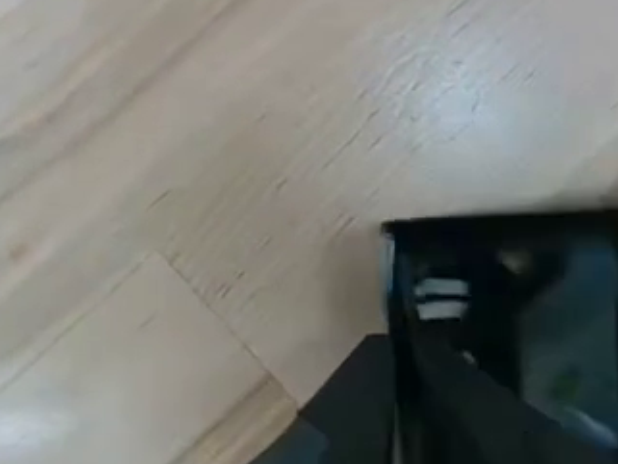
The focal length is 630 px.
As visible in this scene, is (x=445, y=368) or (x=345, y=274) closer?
(x=445, y=368)

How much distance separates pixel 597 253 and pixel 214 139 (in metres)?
0.08

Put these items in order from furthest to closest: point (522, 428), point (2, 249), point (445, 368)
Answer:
1. point (2, 249)
2. point (445, 368)
3. point (522, 428)

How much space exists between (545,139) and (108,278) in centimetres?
9.2

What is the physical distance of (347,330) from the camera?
124mm

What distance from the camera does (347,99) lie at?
122 millimetres

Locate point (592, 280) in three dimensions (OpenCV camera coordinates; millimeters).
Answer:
(57, 10, 121)

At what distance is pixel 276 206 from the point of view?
0.12m

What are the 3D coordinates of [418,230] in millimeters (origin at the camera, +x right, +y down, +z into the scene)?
(21, 0, 116)

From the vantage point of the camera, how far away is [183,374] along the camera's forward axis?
0.12 meters

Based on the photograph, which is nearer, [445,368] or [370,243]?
[445,368]

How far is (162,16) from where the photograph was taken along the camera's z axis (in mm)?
115

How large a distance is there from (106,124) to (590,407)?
110 mm

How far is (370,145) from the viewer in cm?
12.3

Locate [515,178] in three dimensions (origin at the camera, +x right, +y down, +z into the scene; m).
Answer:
(0.043, -0.011, 0.129)

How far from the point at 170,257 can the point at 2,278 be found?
0.03 meters

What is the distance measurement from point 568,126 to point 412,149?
0.118 ft

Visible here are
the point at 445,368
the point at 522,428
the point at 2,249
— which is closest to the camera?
the point at 522,428

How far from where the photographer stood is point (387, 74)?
0.12m

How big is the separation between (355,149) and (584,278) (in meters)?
0.05

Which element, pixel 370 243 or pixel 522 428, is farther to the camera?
pixel 370 243

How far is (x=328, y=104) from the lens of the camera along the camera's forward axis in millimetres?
121

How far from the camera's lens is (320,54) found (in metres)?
0.12
